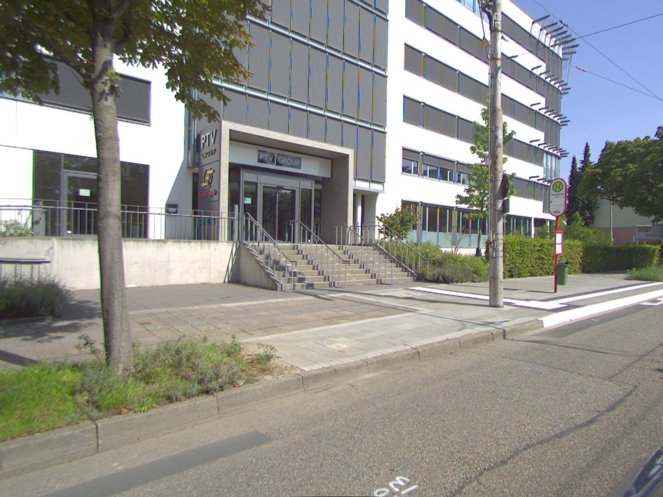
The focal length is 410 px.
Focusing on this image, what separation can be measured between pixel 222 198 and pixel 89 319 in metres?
8.32

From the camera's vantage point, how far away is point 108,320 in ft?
23.2

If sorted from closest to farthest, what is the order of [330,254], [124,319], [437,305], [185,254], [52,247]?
[124,319], [437,305], [52,247], [185,254], [330,254]

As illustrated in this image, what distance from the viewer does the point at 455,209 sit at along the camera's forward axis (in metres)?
28.4

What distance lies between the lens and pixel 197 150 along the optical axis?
1640 cm

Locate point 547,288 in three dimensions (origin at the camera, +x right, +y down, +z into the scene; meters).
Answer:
(7.19, 1.26, 13.53)

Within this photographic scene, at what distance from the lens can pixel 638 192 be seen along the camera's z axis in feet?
84.4

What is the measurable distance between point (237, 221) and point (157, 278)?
396 centimetres

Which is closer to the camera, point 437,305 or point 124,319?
point 124,319

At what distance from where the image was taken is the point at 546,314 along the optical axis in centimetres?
857

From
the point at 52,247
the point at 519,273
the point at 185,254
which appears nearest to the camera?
the point at 52,247

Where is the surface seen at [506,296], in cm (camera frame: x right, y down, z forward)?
(480, 126, 1119)

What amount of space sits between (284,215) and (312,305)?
11.9m

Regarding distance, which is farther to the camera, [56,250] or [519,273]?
[519,273]

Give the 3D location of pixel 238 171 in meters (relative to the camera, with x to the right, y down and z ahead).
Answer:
(-3.75, -2.99, 16.67)

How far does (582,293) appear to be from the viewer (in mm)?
12234

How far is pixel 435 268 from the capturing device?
610 inches

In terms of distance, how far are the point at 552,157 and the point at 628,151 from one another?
908 cm

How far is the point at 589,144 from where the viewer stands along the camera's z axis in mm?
70170

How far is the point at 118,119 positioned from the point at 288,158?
13.9m

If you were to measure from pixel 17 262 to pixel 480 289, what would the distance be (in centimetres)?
1236

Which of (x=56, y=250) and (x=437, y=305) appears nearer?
(x=437, y=305)

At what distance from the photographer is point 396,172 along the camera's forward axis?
24.4 meters
